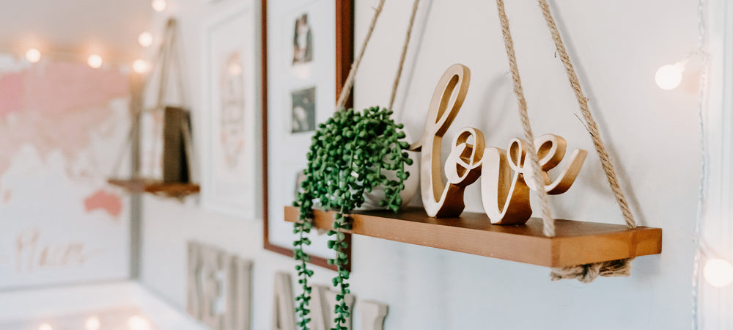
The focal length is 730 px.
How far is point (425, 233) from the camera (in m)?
0.70
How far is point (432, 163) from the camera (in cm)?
79.2
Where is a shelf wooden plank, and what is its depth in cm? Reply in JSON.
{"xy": [502, 238], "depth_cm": 61.6}
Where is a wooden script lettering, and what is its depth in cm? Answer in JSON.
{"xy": [484, 162], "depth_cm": 69.3}
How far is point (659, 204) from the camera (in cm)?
65.0
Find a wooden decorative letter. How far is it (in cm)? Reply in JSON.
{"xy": [433, 140], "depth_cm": 79.6}
